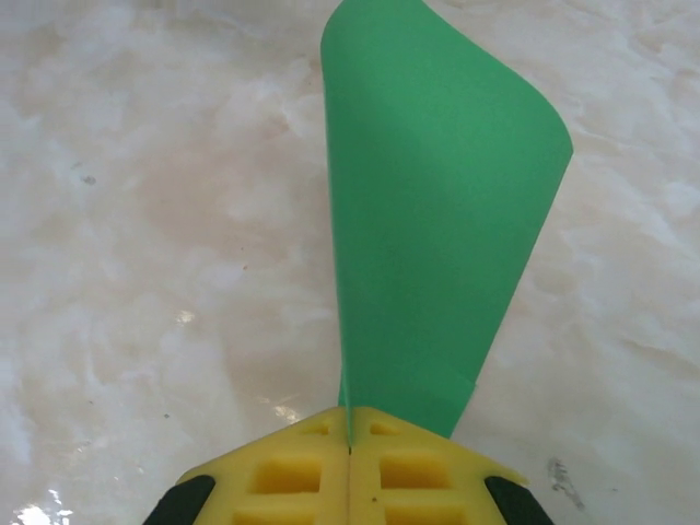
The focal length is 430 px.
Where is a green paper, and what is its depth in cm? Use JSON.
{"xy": [451, 152], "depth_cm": 15.8}
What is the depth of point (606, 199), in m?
0.148
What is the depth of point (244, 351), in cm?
12.4
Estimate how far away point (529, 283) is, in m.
0.133
